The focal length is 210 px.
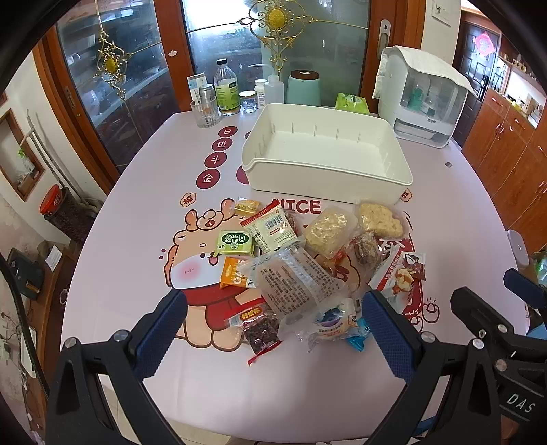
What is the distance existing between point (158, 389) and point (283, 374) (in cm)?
19.7

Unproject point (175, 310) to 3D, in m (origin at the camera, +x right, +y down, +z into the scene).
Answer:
(-0.048, 0.039, 0.091)

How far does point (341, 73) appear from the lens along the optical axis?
0.550m

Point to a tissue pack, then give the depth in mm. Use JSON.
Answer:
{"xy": [352, 102], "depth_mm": 505}

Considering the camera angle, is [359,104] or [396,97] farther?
[359,104]

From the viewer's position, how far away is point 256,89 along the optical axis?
572 mm

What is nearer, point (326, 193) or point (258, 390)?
point (258, 390)

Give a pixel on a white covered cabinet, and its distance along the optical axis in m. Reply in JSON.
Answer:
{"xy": [424, 99], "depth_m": 0.400}

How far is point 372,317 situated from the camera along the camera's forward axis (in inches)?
3.70

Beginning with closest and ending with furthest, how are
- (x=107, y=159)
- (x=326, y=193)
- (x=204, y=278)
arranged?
1. (x=204, y=278)
2. (x=326, y=193)
3. (x=107, y=159)

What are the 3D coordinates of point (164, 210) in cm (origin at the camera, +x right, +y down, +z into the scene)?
(-22.7, -4.5, 40.2)

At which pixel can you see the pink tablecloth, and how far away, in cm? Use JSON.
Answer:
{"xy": [136, 205], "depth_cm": 41.8}

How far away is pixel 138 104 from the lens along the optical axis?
121.7 centimetres

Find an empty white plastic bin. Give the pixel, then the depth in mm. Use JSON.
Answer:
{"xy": [324, 150], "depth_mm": 478}

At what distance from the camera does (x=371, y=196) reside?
1.160 ft

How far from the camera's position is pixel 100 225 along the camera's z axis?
394 millimetres

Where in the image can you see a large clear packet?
(294,280)

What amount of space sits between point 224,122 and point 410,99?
0.585 m

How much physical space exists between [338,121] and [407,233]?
320 millimetres

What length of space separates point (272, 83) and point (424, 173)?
0.507 metres

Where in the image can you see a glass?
(205, 111)

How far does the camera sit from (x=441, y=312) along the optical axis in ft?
0.852

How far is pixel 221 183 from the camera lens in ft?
1.422
